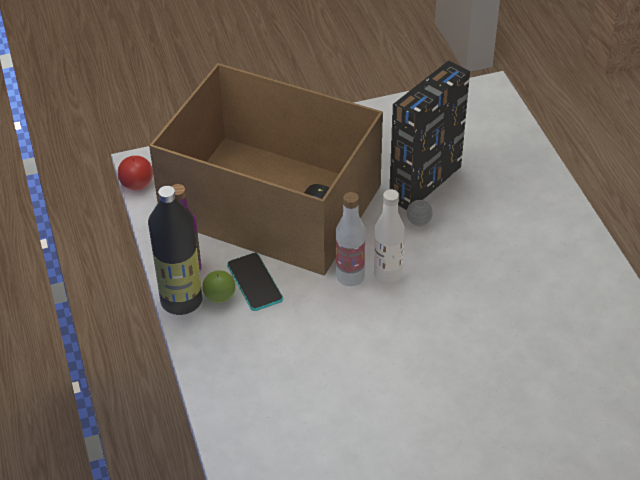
**how far is it the box seen at (428, 133) to the ball seen at (419, 212)
Measure in meters. Reply in plain English.**
Close to 0.17 m.

**What's the distance to the bottle seen at (389, 241) from the camera position in meters? Reply in plain English.**
The bottle seen at (389, 241) sits about 2.57 m away.

**I want to know how far point (416, 158) is from the camera. Measure in meters. Reply in plain English.**
Estimated at 2.71 m.

